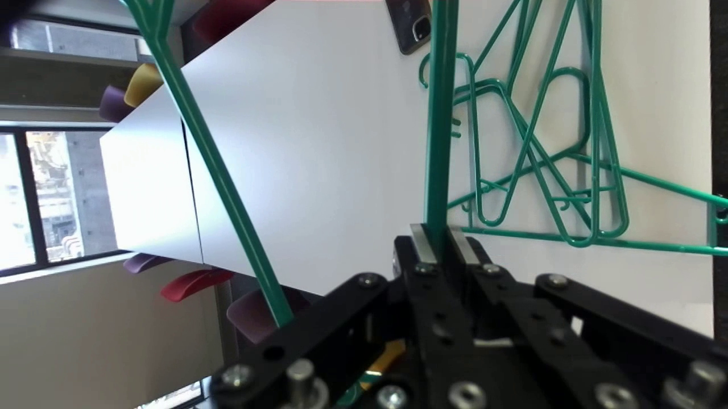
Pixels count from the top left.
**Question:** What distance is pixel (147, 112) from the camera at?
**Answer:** 1.75 meters

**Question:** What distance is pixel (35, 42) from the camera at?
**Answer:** 2.69 meters

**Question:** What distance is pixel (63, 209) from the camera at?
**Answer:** 2.81 meters

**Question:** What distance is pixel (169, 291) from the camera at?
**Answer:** 1.83 meters

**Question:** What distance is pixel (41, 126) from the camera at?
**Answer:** 2.67 meters

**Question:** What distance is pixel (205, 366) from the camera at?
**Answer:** 3.24 meters

